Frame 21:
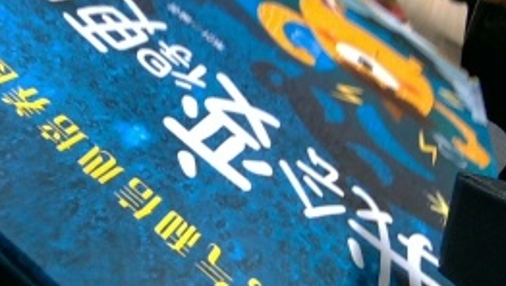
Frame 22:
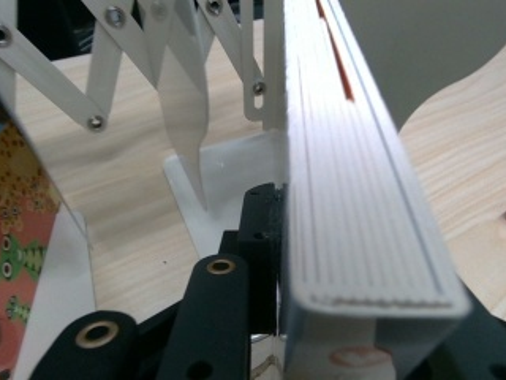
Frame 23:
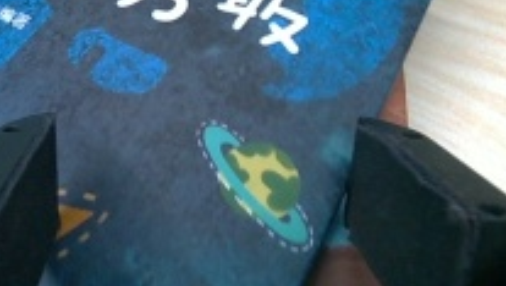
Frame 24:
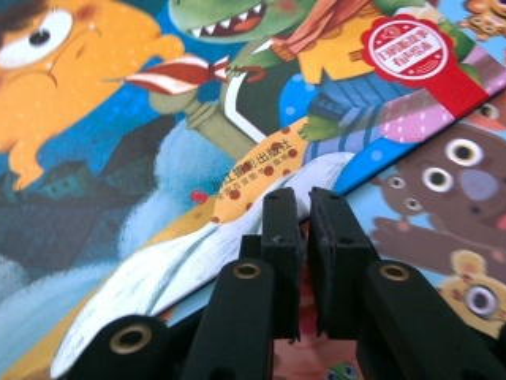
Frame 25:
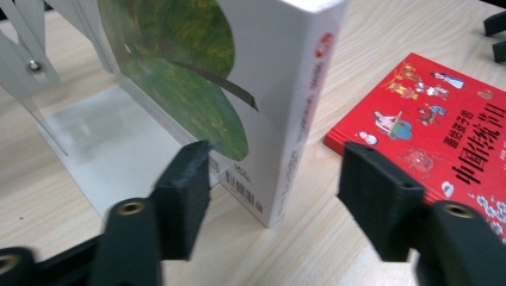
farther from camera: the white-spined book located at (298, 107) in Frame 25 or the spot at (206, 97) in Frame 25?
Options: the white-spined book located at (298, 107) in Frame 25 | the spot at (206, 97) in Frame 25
the spot at (206, 97) in Frame 25
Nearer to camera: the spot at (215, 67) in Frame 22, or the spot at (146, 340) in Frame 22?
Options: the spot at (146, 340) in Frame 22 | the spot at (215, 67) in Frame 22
the spot at (146, 340) in Frame 22
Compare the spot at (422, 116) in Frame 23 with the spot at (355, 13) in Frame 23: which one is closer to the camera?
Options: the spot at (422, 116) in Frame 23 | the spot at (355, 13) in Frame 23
the spot at (355, 13) in Frame 23
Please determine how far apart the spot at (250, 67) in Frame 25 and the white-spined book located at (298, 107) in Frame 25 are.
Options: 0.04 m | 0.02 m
0.02 m
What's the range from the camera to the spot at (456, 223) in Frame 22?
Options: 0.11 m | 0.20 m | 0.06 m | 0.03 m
0.20 m
